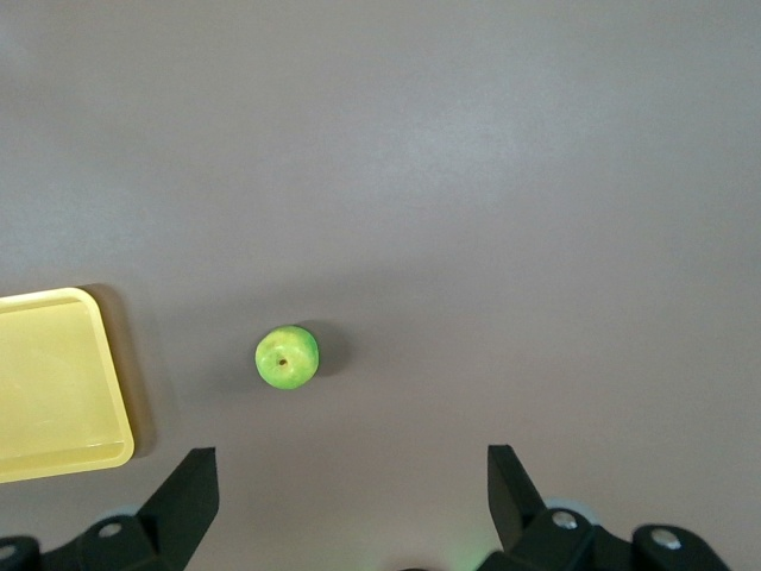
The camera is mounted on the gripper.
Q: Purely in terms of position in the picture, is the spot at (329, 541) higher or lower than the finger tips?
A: lower
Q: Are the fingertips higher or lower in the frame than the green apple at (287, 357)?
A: lower
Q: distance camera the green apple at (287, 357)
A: 57.4 centimeters
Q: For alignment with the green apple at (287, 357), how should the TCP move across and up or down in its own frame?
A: 10.5 centimeters to the left / 7.5 centimeters down
